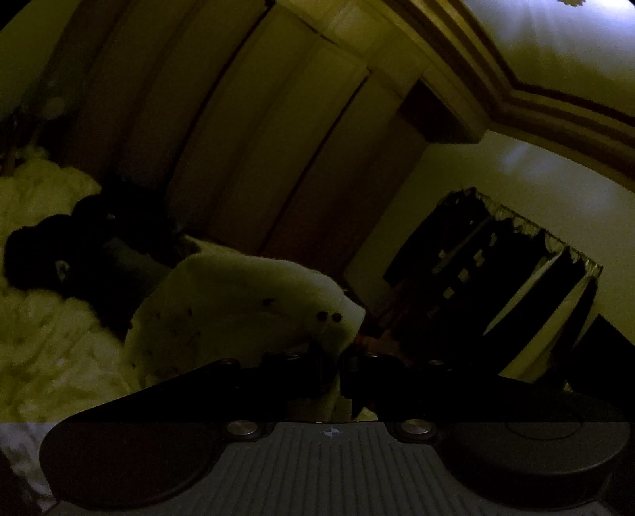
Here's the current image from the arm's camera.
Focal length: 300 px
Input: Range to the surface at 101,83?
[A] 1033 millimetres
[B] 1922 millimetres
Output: A
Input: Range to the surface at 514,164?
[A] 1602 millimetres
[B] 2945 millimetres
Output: A
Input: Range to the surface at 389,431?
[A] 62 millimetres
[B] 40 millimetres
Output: A
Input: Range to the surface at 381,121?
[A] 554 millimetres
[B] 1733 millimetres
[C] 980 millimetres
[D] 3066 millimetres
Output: B
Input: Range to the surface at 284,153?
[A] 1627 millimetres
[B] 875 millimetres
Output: A
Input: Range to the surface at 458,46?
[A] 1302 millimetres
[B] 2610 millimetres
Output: A
